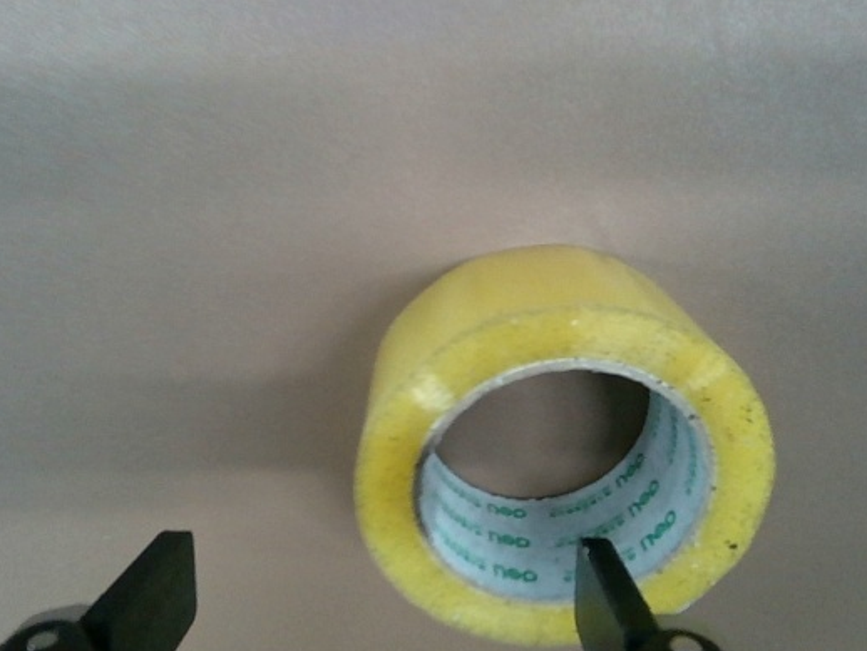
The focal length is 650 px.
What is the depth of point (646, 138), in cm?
18.1
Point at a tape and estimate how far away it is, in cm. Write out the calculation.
Position in the image: (479, 558)
Opposite edges: (402, 311), (692, 601)
Apparent span = sqrt((692 - 402)^2 + (601 - 311)^2) = 410 px
Physical span: about 12.1 cm
Depth = focal length * physical span / apparent span = 650 * 12.1 / 410 = 19.2 cm
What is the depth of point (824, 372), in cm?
21.0
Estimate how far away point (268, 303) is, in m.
0.201
